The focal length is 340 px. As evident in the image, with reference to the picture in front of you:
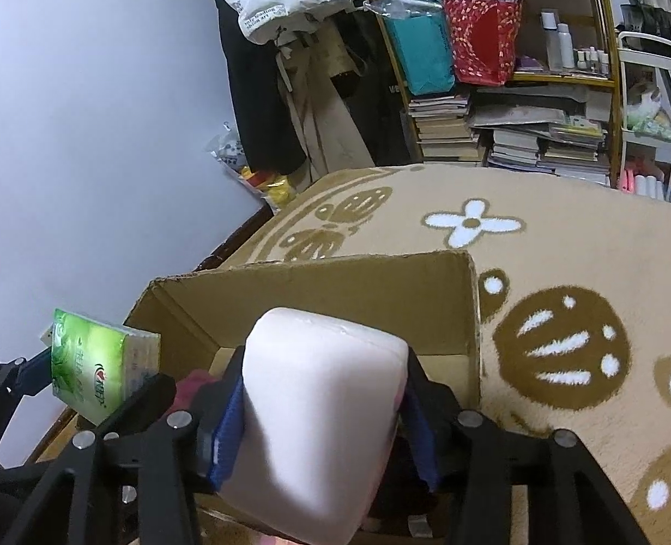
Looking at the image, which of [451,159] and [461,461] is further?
[451,159]

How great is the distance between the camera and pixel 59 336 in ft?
0.43

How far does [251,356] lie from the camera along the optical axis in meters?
0.10

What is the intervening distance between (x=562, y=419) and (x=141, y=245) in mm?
1175

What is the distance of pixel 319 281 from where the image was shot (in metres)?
0.20

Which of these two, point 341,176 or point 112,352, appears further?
point 341,176

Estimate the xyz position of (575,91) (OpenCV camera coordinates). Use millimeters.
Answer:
(702, -518, 684)

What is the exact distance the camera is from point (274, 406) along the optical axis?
91 millimetres

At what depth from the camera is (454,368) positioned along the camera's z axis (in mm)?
231

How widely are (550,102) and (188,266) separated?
53.30 inches

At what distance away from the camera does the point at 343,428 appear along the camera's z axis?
90mm

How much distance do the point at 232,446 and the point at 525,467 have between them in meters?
0.08

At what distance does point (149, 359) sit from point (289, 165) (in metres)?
1.01

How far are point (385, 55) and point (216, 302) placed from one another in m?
1.07

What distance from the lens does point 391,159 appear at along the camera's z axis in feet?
3.68

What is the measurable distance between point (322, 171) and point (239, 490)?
1.12 meters

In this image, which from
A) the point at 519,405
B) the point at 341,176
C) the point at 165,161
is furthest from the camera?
the point at 165,161

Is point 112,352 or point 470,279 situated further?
point 470,279

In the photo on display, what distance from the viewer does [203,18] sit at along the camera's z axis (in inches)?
35.49

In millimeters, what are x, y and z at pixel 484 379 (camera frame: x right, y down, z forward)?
(110, 78, 221)

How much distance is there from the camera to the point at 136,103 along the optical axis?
0.85m

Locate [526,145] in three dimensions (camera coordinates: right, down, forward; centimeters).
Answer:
(58.8, -38.3, 85.5)

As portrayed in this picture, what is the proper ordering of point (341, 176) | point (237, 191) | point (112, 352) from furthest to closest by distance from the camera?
point (237, 191)
point (341, 176)
point (112, 352)
